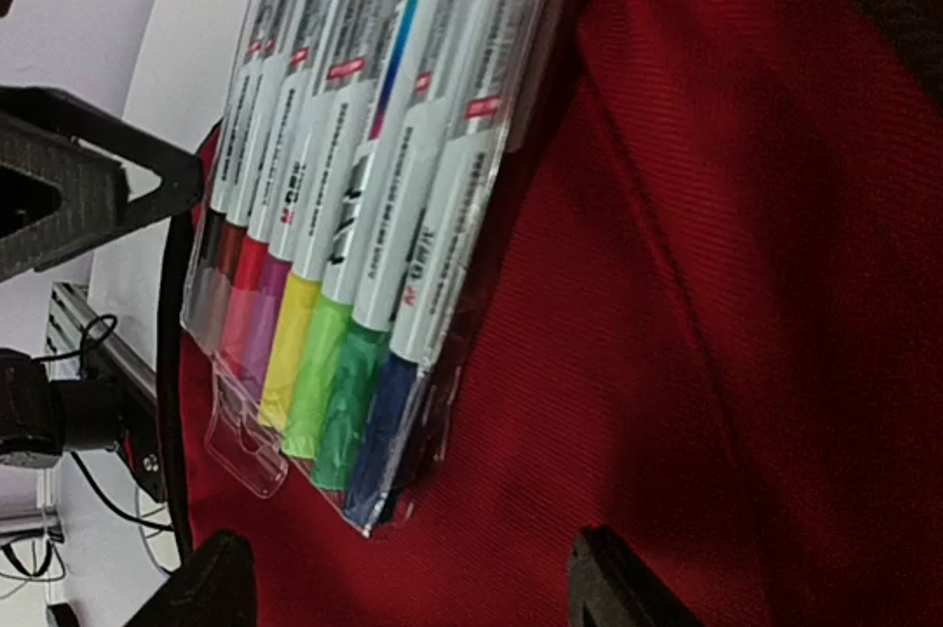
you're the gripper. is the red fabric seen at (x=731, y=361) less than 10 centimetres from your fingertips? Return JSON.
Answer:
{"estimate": true}
